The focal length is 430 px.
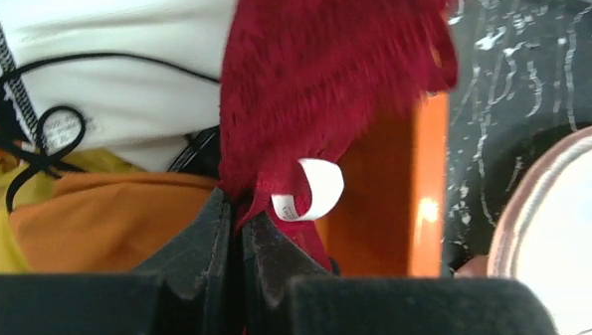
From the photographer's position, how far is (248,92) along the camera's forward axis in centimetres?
12.4

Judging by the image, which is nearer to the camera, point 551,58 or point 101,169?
point 101,169

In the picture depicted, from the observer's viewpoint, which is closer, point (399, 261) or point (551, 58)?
point (399, 261)

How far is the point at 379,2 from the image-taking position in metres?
0.11

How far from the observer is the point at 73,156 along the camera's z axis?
192 millimetres

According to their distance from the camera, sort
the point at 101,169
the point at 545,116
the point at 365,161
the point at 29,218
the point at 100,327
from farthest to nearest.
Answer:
the point at 545,116
the point at 365,161
the point at 101,169
the point at 29,218
the point at 100,327

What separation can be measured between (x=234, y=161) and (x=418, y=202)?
119 millimetres

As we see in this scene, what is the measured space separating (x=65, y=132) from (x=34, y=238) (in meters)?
0.05

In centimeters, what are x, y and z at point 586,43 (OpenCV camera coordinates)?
(20.9, -9.1, 33.1)

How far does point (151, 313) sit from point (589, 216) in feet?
1.30

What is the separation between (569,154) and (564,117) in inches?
1.63

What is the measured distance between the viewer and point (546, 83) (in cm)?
33.3

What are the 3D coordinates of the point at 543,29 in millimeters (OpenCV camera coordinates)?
(176, -99, 324)

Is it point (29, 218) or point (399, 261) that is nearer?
point (29, 218)

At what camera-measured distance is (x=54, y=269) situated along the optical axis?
7.65 inches

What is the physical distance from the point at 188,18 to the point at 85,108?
6.5 cm

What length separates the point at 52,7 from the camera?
0.504 feet

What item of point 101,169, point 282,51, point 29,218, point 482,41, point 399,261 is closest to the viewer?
point 282,51

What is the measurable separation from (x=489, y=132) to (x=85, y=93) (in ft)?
0.92

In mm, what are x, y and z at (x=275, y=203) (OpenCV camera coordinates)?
(-7, 11, 130)

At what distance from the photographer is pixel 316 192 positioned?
12.9 centimetres

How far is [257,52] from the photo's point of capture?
4.77 inches

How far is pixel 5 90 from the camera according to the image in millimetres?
170
